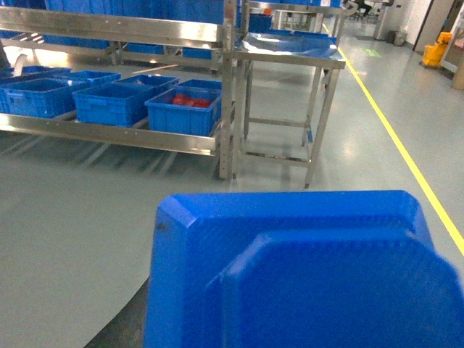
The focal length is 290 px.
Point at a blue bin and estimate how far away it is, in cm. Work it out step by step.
Location: (170, 117)
Opposite edges: (147, 106), (218, 114)
Size in pixels = √((218 - 147)² + (114 - 106)²) = 71 px
True size ≈ 39.1 cm
Distance from the camera = focal length · true size / size in pixels = 290 · 39.1 / 71 = 159.7 cm
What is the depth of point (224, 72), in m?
1.487
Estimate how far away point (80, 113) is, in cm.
167.4
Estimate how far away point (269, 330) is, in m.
0.057
